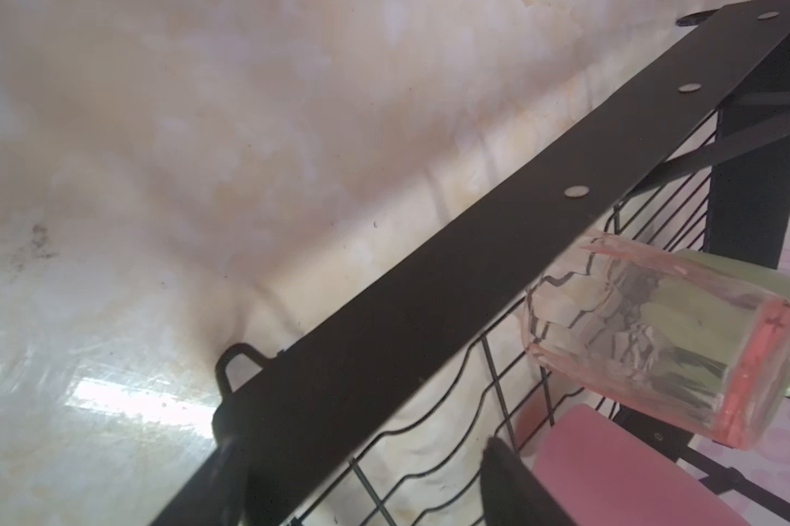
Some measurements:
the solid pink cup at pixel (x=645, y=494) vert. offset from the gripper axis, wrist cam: 0.136 metres down
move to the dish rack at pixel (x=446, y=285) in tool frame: 0.030 metres to the right / 0.022 metres up / 0.044 metres forward
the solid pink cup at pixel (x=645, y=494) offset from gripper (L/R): 0.175 metres to the right
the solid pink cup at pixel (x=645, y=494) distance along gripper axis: 0.072 metres
